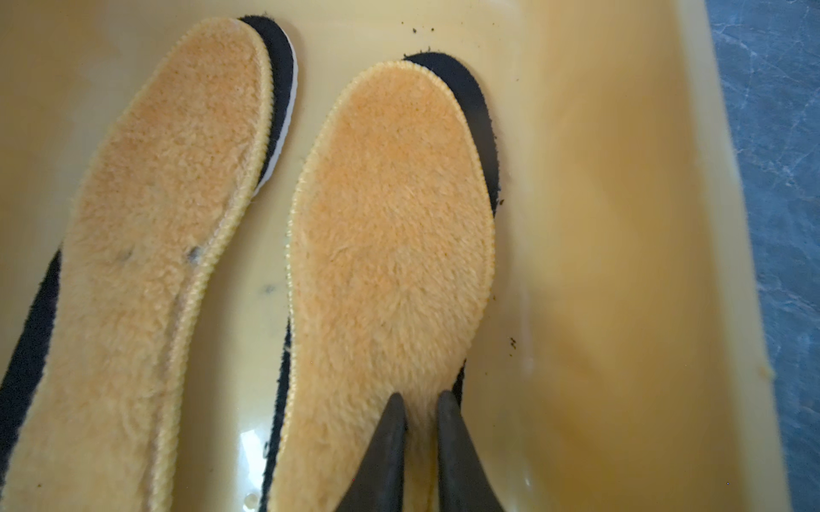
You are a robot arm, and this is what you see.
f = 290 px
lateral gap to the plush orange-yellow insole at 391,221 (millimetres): left by 9
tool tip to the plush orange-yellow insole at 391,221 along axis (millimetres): 31
